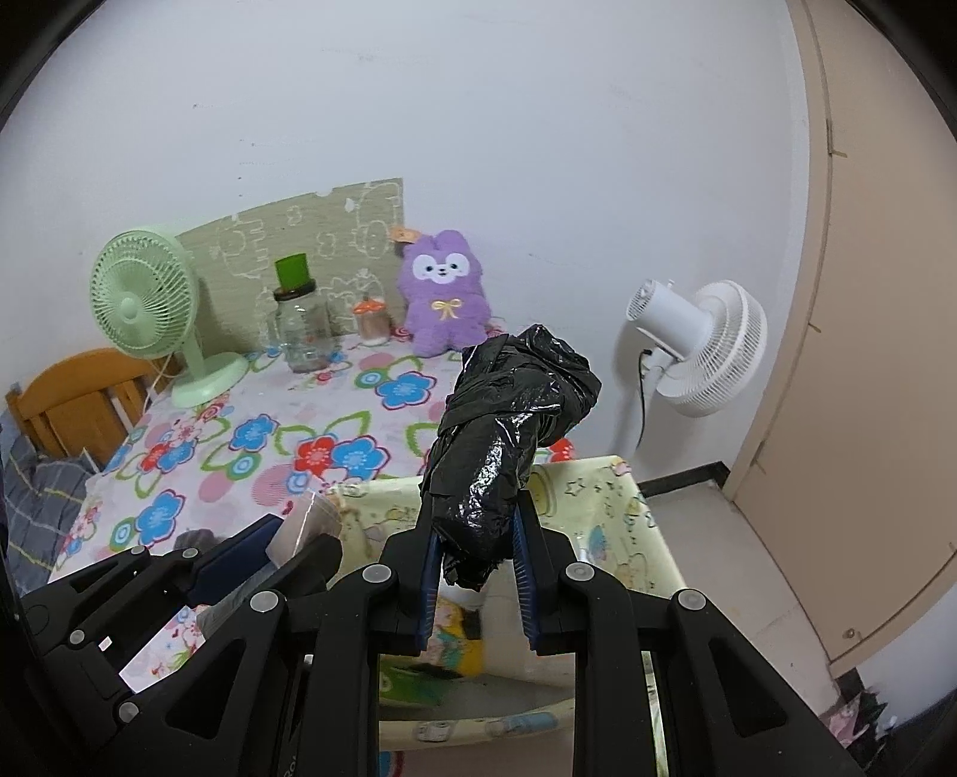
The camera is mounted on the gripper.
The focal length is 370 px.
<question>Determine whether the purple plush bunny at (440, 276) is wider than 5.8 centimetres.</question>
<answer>Yep</answer>
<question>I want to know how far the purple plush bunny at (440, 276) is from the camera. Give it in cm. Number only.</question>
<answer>55.4</answer>
